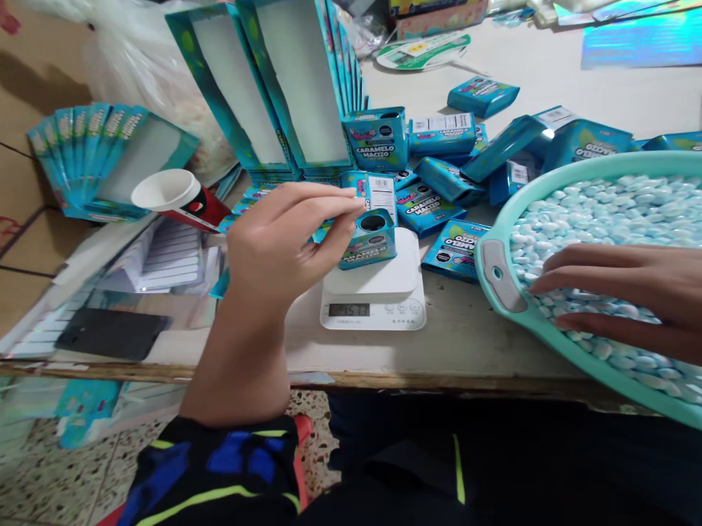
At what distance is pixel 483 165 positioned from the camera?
0.976 ft

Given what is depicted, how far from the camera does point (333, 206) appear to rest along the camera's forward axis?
0.14m

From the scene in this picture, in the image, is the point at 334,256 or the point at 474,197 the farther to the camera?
the point at 474,197

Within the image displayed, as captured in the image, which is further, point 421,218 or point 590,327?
point 421,218

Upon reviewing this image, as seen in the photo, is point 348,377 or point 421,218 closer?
point 348,377

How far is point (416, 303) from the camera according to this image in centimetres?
28.4

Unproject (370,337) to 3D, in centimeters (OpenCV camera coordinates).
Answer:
(2.5, 12.6, 29.6)

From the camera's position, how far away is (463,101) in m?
0.42

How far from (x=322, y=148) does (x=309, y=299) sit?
0.32 m

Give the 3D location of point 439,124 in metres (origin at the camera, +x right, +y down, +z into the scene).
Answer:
(0.138, -0.284, 0.350)

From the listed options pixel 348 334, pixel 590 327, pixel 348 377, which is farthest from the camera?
pixel 348 334

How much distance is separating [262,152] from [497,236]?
0.42 meters

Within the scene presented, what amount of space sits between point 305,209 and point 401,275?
0.20 m

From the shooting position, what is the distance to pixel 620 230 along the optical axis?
0.666ft

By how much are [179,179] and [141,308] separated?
11.42 inches

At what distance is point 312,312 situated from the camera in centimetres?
32.3

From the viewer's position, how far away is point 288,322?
32.4 cm

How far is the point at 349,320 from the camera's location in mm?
292

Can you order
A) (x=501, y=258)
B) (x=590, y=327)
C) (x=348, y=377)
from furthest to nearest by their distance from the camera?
(x=348, y=377), (x=501, y=258), (x=590, y=327)

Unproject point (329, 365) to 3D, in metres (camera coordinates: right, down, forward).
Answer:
(-0.026, 0.170, 0.293)

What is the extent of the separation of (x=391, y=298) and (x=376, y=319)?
0.04 metres

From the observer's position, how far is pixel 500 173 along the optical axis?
30.2 centimetres

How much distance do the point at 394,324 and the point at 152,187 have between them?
40.0cm
